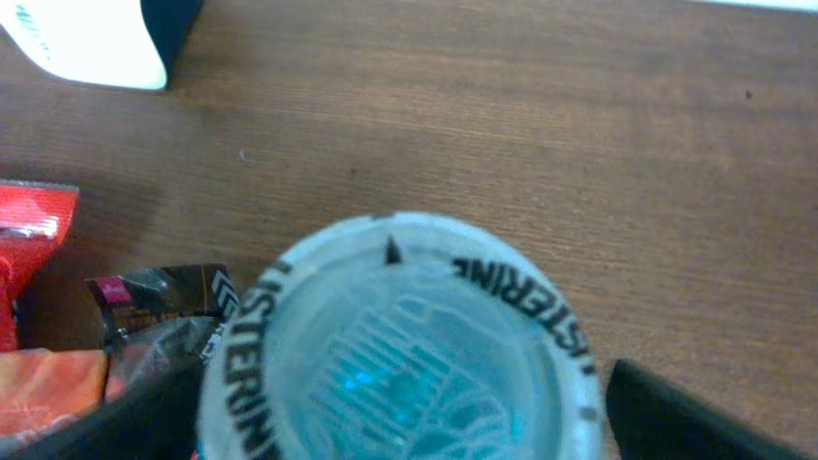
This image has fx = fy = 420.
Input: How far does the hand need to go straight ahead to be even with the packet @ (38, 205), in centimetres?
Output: about 11.4 cm
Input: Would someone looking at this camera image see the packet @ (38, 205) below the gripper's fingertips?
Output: no
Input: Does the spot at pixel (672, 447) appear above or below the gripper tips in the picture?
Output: below
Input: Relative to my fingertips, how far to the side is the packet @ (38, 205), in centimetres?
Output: left 17.9 cm
